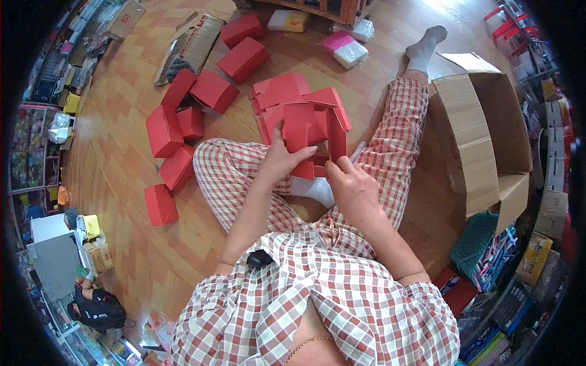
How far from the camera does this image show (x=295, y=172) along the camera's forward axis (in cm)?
38.0

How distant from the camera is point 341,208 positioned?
0.968 ft

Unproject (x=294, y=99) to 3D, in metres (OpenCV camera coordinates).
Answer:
(-0.004, -0.269, 0.542)

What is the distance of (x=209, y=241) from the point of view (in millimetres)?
636

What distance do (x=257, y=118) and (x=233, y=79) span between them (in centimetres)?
19.3

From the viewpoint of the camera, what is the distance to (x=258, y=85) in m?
0.55

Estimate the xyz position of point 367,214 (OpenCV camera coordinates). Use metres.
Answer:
(0.115, 0.046, 0.282)

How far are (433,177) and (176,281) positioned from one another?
1.17 metres

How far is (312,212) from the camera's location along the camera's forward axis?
22.60 inches

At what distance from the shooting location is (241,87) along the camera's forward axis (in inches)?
22.59

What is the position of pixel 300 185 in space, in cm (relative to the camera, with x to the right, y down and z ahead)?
(1.2, 0.0, 51.3)

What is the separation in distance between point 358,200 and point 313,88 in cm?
43.3

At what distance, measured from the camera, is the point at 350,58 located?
482 mm

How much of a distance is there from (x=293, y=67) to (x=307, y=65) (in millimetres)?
48

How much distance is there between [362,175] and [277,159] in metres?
0.15

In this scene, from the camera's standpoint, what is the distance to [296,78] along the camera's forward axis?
53.7cm

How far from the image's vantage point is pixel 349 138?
1.799ft

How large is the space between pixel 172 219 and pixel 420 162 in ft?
3.24
